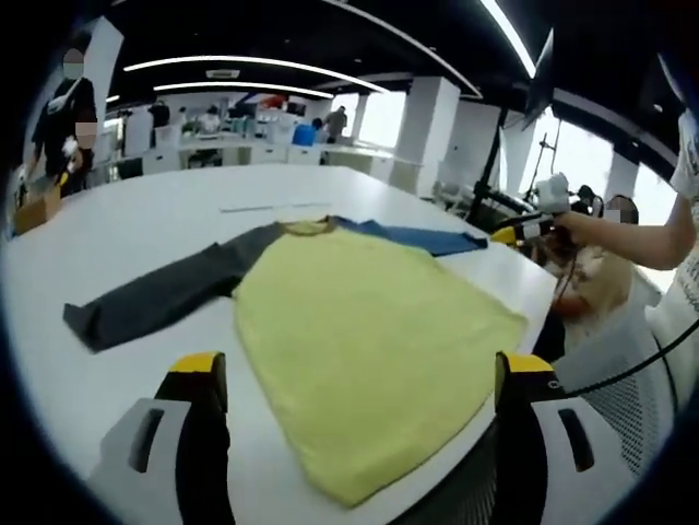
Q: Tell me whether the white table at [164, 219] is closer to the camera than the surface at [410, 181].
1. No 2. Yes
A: 2
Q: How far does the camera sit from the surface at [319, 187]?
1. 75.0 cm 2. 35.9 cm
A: 1
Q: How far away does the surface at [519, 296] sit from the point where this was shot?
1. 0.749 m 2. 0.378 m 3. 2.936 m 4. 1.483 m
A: 2
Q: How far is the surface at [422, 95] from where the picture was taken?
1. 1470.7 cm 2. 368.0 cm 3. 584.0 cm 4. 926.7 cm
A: 2
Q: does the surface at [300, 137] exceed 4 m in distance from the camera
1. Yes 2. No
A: 2
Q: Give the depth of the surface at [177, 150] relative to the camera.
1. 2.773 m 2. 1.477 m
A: 2
